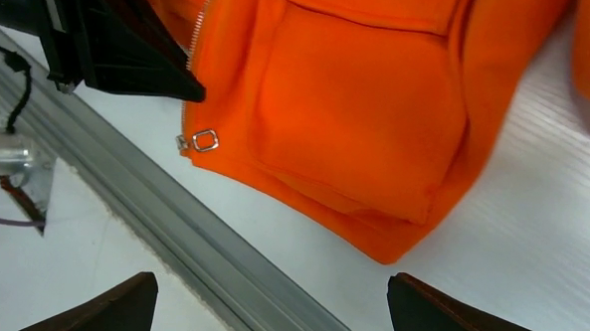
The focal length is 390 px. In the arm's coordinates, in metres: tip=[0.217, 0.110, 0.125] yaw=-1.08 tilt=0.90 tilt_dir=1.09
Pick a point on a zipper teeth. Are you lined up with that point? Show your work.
Zipper teeth: pixel (195, 38)
Spot straight below the gripper: (384, 234)
Gap right in the picture ≈ -0.141 m
Gap up in the picture ≈ 0.137 m
Picture right, in the arm's axes = (cos(yaw), sin(yaw)) = (cos(-1.08), sin(-1.08)) = (0.471, -0.882)
Picture up, in the arm's axes = (-sin(yaw), cos(yaw)) = (0.882, 0.471)
Move = gap right × picture right + gap up × picture up = -0.141 × (0.471, -0.882) + 0.137 × (0.882, 0.471) = (0.054, 0.189) m
Goal = tip + move = (0.217, 0.110) + (0.054, 0.189) = (0.271, 0.299) m
Length of the move = √(0.054² + 0.189²) = 0.197 m
Lined up (within 0.02 m)? 0.197 ≥ 0.02, so no
